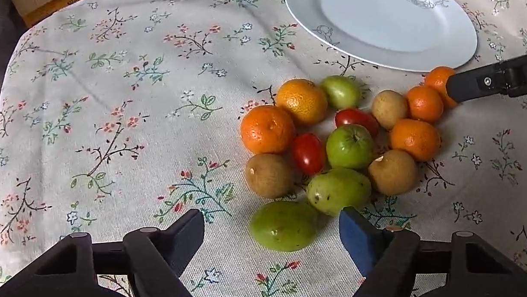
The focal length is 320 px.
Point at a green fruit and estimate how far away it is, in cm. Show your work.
Pixel: (283, 226)
Opposite edges: (249, 226), (316, 226)
Span in pixels = 316 - 249 = 67 px
Real span ~ 3.6 cm
Distance from the camera = focal length * real span / span in pixels = 320 * 3.6 / 67 = 17.2 cm
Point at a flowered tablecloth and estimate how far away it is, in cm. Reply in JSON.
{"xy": [122, 97], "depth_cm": 24.2}
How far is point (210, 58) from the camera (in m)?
0.26
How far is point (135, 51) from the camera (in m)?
0.28
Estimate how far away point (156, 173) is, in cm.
20.0
